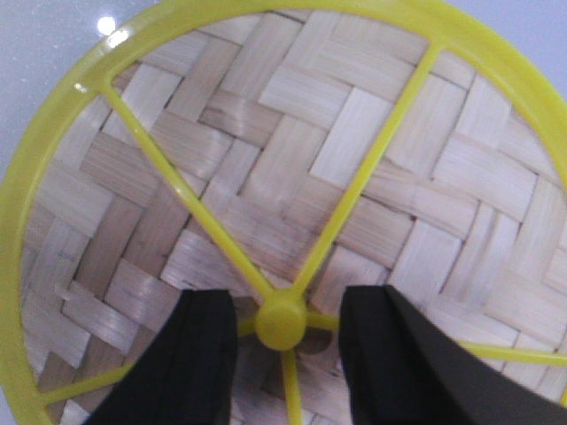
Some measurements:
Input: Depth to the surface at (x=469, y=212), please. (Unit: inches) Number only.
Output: 5.3
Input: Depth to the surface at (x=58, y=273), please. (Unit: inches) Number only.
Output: 5.9
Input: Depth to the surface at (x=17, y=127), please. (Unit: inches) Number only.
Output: 6.9
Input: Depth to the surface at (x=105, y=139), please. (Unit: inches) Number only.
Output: 5.8
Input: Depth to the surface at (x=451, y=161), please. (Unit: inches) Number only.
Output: 5.3
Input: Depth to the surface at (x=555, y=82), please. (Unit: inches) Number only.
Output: 6.4
